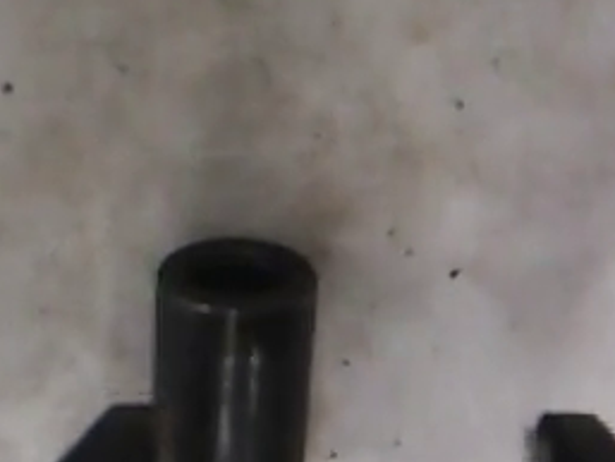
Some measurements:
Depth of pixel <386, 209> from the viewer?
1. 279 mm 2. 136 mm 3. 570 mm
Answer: 2. 136 mm
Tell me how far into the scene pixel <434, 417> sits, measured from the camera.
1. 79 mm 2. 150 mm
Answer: 2. 150 mm
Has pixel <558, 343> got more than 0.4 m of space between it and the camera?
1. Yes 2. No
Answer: 2. No
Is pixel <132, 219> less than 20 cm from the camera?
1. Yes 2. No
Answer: 1. Yes
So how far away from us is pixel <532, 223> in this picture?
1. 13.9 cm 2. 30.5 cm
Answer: 1. 13.9 cm
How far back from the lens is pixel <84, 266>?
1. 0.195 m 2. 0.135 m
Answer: 2. 0.135 m
